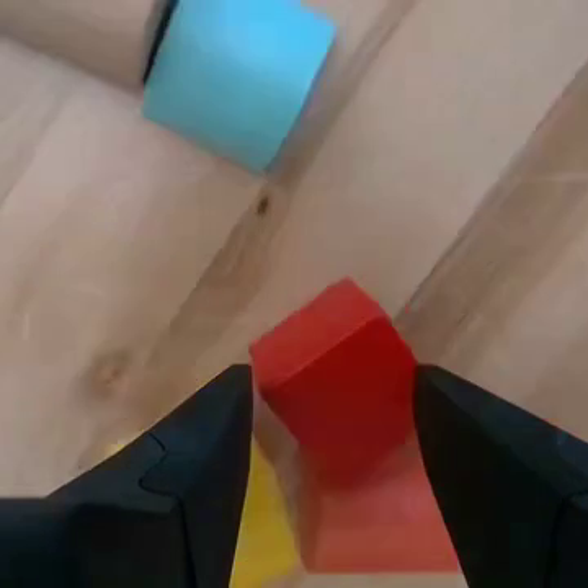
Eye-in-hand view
Width of the red block at (334, 361) please. (Unit: millimeters) No need to be exact. Just the number.
30
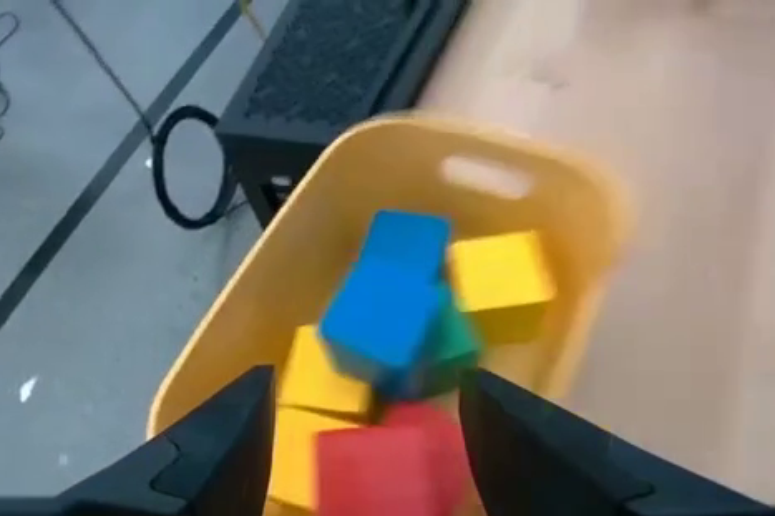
Width of the yellow cube at (497, 266) please. (Unit: millimeters) No need to be exact. Just the number.
32
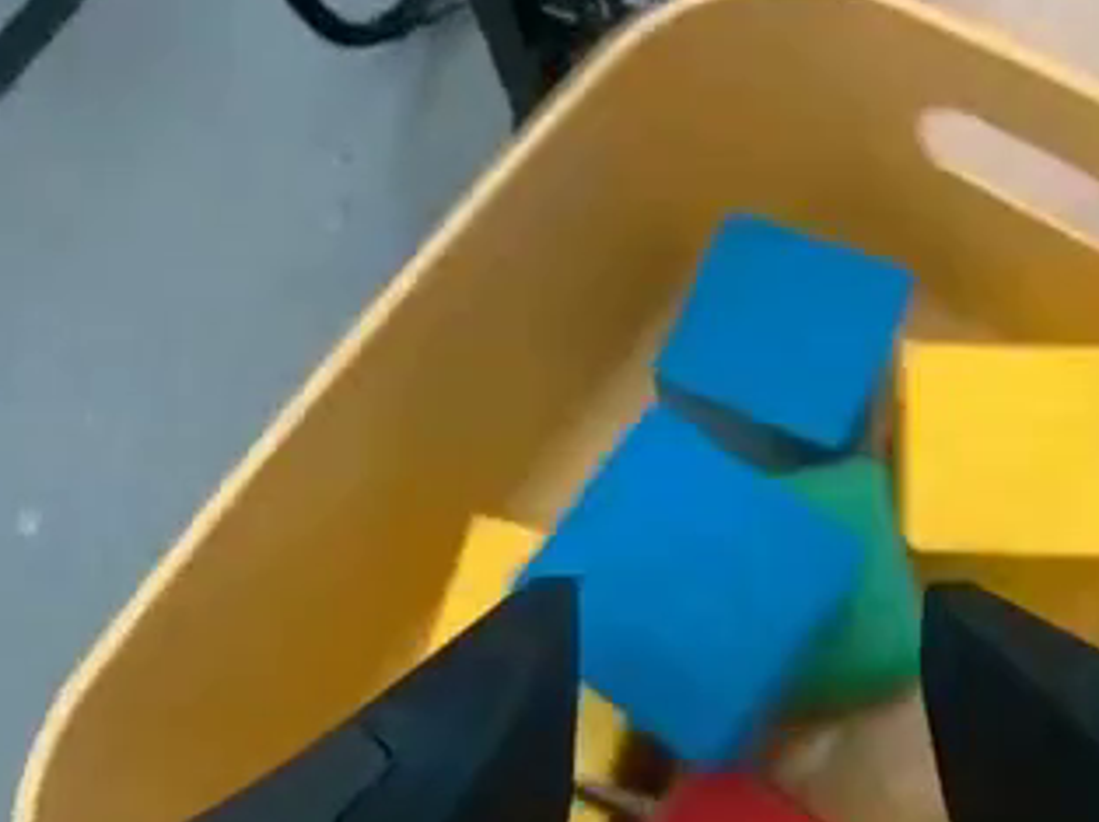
Width of the blue block at (715, 571) please. (Unit: millimeters) No need to be exact. Just the number.
29
